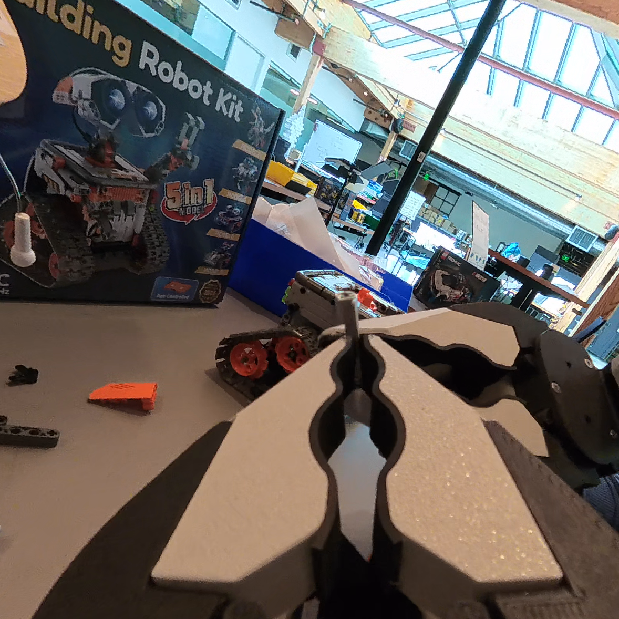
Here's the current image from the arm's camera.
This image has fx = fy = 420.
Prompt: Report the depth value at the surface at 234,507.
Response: 2.8 inches from the camera.

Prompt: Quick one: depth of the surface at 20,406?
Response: The camera is 10.6 inches from the surface at 20,406.

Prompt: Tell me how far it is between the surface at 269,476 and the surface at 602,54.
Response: Roughly 248.1 inches in a straight line.

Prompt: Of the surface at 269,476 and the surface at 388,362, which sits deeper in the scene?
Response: That's the surface at 388,362.

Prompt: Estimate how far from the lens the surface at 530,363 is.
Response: The surface at 530,363 sits about 7.5 inches away.

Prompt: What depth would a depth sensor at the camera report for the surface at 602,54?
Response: Looks like 188.5 inches.

